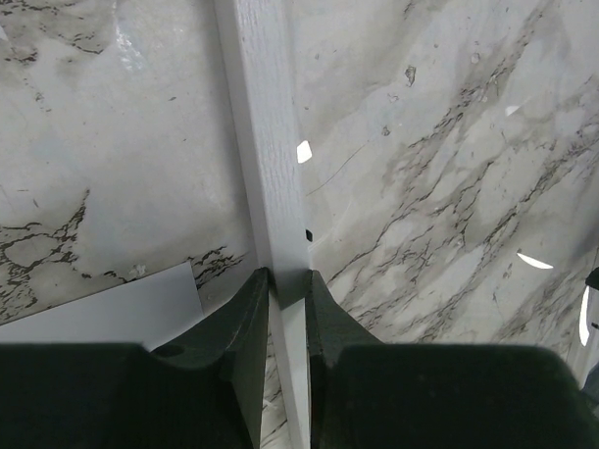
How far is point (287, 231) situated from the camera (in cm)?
14.5

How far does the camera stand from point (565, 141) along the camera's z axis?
24.5cm

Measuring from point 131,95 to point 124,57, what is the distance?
1.0 cm

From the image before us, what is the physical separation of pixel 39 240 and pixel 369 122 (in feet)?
0.405

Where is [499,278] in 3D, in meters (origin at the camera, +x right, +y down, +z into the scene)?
(0.137, 0.037, 0.260)

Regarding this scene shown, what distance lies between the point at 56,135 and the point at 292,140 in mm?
72

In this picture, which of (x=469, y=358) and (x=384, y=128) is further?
(x=384, y=128)

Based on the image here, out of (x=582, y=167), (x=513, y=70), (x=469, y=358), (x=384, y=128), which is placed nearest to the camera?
(x=469, y=358)

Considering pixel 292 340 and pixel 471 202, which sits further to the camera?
pixel 471 202

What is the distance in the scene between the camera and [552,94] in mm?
220

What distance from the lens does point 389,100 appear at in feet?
0.526

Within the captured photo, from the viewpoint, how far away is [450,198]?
0.203m

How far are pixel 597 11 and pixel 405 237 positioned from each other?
17.2 centimetres

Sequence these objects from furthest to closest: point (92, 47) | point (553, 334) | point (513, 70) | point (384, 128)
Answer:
point (553, 334) → point (513, 70) → point (384, 128) → point (92, 47)

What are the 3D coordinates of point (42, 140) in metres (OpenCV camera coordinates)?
(-0.069, -0.023, 0.104)

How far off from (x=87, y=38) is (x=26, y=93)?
0.069 ft

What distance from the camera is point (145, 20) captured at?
0.107 metres

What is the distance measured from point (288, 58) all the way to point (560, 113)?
191 mm

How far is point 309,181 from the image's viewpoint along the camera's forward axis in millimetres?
153

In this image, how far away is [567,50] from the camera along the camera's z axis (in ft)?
0.699

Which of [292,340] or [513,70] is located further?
[513,70]

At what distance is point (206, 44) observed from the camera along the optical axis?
0.117 m

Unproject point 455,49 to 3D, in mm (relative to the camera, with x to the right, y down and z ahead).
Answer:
(69, -78, 170)
